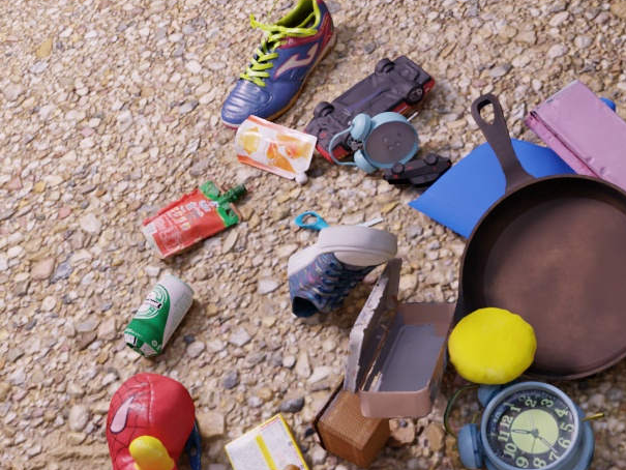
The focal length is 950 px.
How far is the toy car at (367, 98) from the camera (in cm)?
131.5
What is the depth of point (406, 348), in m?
0.973
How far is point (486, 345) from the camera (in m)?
0.986
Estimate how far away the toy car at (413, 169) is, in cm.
123.6
